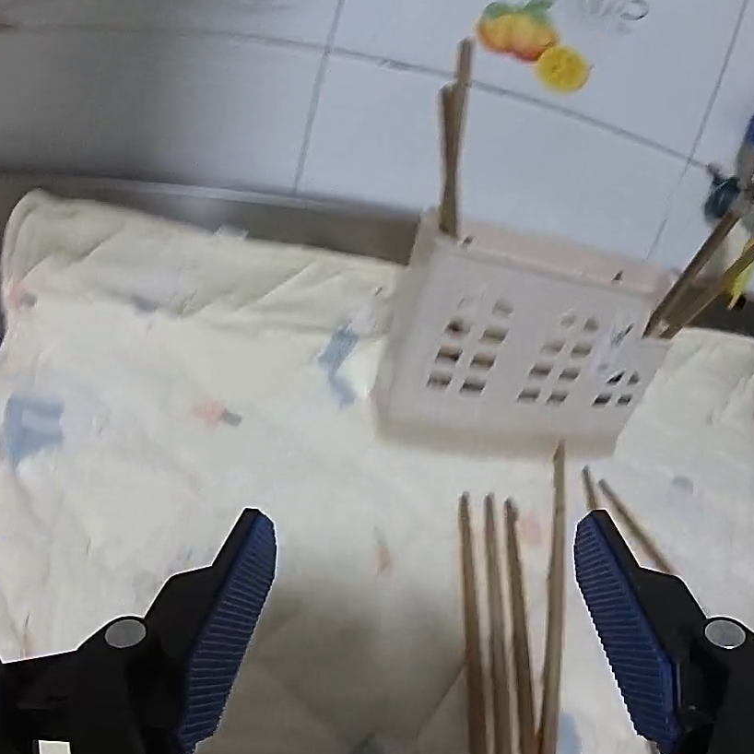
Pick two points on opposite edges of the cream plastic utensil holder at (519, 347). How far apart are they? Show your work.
Actual size ≈ 14.8 cm
Edges: (503, 450), (550, 238)
Size in pixels = √((550 − 503)² + (450 − 238)²) = 217 px
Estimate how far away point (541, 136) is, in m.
0.418
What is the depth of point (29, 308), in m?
0.329
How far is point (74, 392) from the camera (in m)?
0.306
